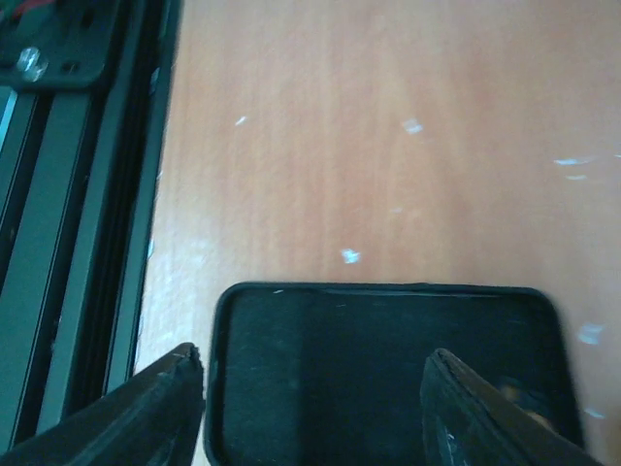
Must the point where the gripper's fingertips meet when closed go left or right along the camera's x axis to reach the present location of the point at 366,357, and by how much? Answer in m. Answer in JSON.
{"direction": "right", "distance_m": 0.023}

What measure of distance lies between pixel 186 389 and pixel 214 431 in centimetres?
8.2

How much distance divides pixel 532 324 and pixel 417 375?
0.056 metres

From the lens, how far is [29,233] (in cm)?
18.0

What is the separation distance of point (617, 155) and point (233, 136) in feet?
0.676

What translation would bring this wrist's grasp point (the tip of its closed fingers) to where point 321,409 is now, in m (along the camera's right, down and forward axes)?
(0.003, 0.041, 0.061)

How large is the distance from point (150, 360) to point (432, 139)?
176 millimetres

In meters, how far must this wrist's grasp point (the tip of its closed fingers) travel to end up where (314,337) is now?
0.073

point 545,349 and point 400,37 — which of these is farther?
point 400,37

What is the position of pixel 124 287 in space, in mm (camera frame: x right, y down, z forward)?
(-87, 27, 177)

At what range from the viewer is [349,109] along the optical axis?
209 millimetres

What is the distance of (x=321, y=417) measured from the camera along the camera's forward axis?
6.13 inches

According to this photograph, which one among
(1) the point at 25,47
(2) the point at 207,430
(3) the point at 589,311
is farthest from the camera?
(1) the point at 25,47

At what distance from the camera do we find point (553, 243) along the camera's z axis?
18.5cm

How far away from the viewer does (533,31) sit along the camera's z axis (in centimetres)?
22.9

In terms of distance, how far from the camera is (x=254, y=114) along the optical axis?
20.8 centimetres

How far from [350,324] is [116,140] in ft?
0.498

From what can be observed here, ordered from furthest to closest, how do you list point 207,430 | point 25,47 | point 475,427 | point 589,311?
point 25,47
point 589,311
point 207,430
point 475,427

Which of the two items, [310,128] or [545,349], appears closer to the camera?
[545,349]

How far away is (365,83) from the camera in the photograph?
215 millimetres

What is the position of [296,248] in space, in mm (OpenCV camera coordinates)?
(-7, 8, 183)

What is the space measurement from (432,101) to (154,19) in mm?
172

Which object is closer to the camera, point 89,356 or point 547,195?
point 89,356

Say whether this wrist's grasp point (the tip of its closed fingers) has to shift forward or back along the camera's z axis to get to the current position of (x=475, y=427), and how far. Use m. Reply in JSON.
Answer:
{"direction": "back", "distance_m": 0.027}

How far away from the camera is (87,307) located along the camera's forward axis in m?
0.171

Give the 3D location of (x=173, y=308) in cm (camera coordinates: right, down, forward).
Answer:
(-6.3, 3.5, 17.3)

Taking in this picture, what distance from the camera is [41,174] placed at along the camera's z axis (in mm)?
190
